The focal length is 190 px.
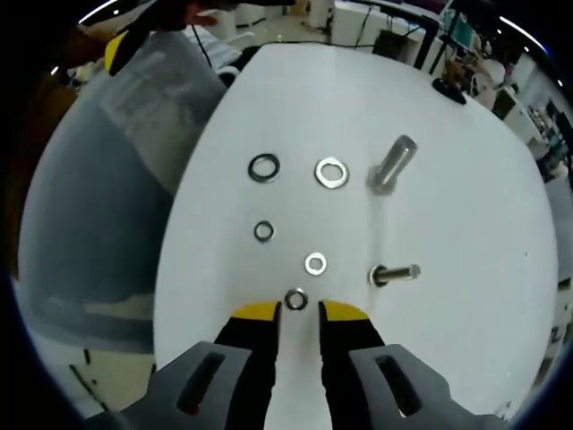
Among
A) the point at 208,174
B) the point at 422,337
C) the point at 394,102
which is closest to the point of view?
the point at 422,337

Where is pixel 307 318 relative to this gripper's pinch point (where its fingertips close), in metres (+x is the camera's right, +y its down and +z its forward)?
(0.008, 0.020, 0.014)

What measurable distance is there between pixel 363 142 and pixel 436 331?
224mm

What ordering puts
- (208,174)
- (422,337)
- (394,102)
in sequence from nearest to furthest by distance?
(422,337), (208,174), (394,102)

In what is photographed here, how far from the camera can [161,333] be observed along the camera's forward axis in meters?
0.130

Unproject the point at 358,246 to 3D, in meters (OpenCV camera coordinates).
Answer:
(0.057, 0.025, 0.157)

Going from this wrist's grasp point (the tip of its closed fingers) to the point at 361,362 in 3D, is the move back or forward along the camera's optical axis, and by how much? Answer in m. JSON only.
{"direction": "back", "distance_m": 0.077}

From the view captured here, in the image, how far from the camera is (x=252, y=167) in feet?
0.606

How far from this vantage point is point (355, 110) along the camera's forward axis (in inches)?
8.44

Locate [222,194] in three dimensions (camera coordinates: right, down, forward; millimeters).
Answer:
(-69, -23, 177)

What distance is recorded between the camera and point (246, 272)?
0.152m

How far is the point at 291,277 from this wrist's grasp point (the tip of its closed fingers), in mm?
29

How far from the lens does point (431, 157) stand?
0.190 metres

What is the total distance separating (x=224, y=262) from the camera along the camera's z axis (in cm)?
15.5

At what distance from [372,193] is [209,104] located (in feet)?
0.959

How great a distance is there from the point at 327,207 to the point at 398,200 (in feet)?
0.252

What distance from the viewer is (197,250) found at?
15.9 centimetres

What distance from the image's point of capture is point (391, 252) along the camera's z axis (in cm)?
15.5

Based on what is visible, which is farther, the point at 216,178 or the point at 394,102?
the point at 394,102

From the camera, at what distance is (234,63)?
52.3 centimetres

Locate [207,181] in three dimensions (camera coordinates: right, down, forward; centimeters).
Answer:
(-9.0, -3.9, 18.2)

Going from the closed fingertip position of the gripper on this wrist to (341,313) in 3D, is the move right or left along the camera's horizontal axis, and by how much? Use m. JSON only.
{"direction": "right", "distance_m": 0.020}

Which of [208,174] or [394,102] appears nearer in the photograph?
[208,174]

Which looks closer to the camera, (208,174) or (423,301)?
(423,301)

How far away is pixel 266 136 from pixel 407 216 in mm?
174

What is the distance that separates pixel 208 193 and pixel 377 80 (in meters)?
0.331

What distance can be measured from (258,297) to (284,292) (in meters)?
0.022
